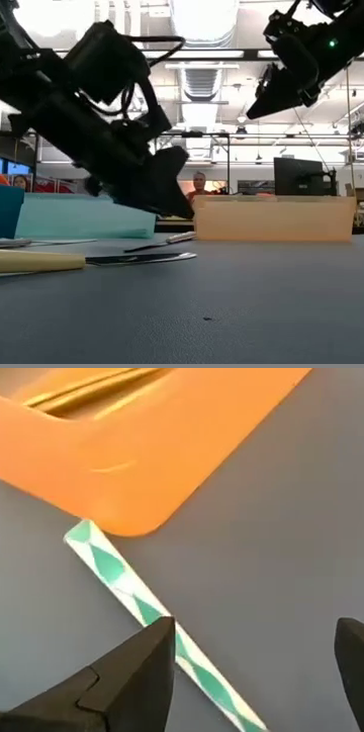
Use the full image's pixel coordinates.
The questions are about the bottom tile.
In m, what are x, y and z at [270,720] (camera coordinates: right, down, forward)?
(0.029, 0.056, 0.122)

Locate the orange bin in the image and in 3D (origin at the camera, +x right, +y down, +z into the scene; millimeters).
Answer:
(111, 444), at (-24, -37, 140)

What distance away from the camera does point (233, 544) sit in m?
0.175

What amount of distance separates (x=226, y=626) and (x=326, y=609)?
4.0 centimetres

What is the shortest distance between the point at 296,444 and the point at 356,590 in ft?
0.334

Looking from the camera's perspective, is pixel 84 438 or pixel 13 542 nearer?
pixel 84 438

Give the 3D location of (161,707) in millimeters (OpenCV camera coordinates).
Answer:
(-5, 37, 89)

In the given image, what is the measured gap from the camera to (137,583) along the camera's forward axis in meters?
0.157

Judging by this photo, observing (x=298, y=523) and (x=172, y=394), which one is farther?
(x=298, y=523)

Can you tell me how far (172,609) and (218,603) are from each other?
0.060 feet

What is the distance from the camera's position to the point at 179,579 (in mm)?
166

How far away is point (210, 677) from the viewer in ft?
0.427

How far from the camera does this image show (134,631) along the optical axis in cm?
15.3

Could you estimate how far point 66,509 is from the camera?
20.1 cm

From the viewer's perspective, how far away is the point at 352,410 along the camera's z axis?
0.232 meters

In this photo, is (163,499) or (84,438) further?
(163,499)

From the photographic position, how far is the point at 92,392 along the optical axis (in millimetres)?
270

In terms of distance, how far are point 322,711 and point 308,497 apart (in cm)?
10.5
